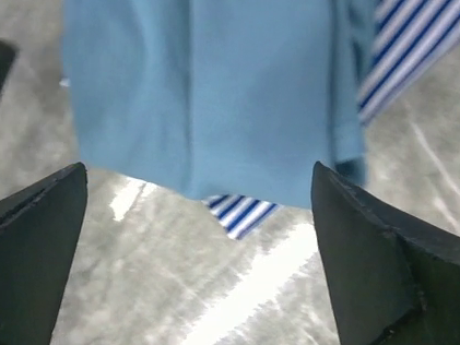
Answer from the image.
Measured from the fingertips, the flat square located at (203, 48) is 0.113 meters away.
